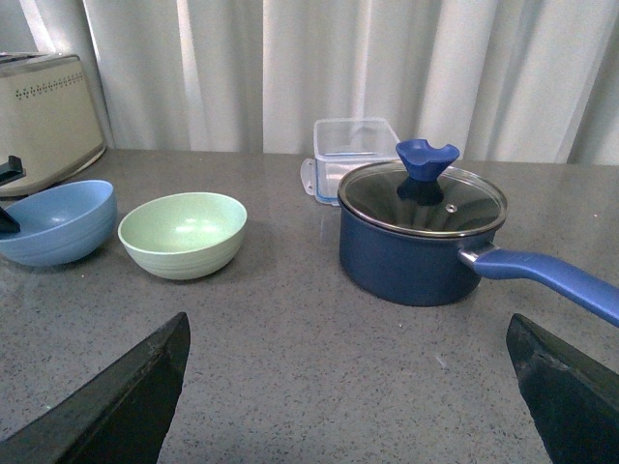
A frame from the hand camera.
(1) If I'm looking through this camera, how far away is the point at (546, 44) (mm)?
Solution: From the lens, the point at (546, 44) is about 642 mm away.
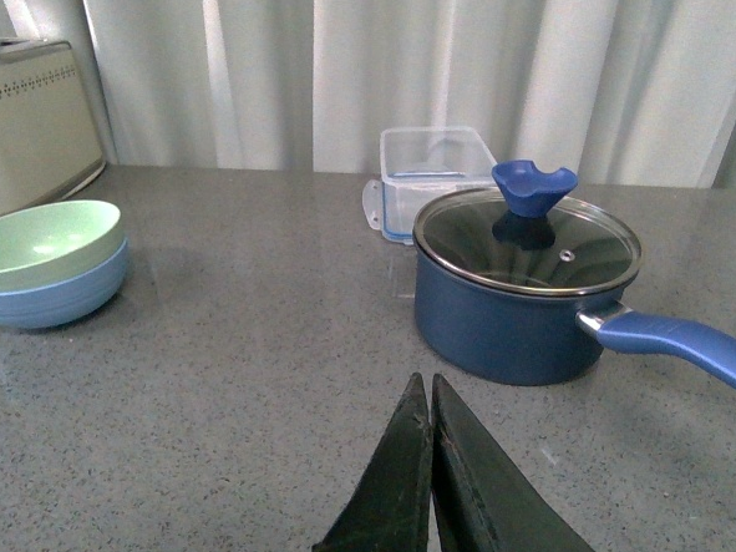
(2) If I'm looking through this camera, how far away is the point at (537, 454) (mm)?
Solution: From the lens, the point at (537, 454) is about 315 mm away.
